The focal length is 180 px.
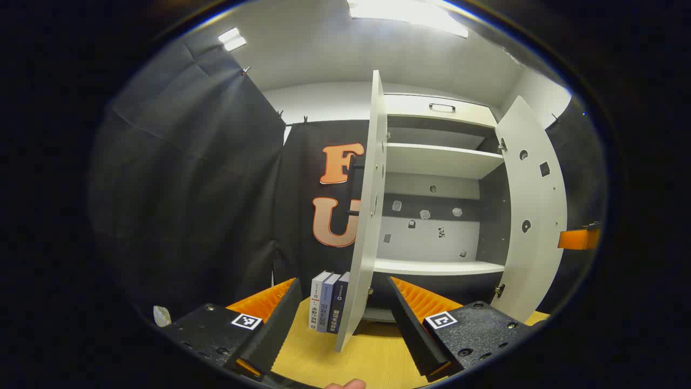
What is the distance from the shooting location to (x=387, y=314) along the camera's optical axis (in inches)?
16.30

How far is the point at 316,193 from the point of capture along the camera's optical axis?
37.54 inches

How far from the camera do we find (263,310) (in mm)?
81

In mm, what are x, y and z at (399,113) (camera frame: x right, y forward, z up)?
(201, 532, 339)

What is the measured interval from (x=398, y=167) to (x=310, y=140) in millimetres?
650

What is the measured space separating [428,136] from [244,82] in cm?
90.4

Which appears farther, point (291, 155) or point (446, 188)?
point (291, 155)

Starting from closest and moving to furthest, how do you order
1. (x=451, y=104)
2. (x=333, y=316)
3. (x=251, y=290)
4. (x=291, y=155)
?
(x=333, y=316)
(x=451, y=104)
(x=251, y=290)
(x=291, y=155)

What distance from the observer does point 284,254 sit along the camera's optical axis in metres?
0.873

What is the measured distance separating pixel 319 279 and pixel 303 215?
0.541m

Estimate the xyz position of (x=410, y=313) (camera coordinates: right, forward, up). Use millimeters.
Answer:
(42, 80, -84)

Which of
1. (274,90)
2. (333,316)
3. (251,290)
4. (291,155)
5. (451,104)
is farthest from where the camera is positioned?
(274,90)

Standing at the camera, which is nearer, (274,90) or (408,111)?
(408,111)

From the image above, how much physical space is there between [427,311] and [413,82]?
7.995 ft

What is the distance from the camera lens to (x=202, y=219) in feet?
1.438

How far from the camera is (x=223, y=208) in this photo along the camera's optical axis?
1.798 feet

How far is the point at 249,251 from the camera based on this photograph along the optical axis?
2.236 ft

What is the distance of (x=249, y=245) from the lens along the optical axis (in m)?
0.693

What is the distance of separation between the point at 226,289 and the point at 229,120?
2.601 feet

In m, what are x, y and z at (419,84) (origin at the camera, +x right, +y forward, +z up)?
(0.959, 1.579, 1.622)

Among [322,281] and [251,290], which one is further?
[251,290]

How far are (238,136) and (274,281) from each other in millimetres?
854

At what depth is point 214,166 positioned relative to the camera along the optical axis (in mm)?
492
